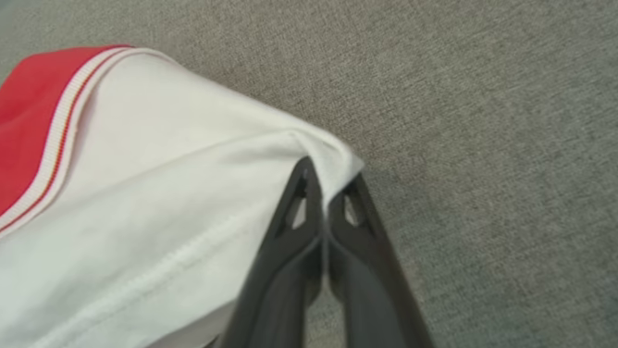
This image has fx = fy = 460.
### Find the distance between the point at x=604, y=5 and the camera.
Estimated at 132 millimetres.

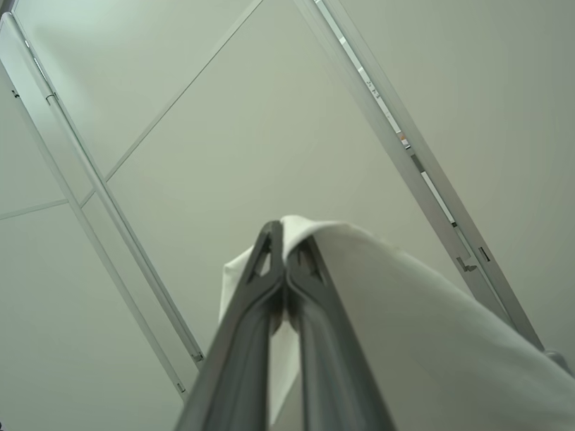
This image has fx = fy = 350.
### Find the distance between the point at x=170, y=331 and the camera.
Estimated at 1193 millimetres.

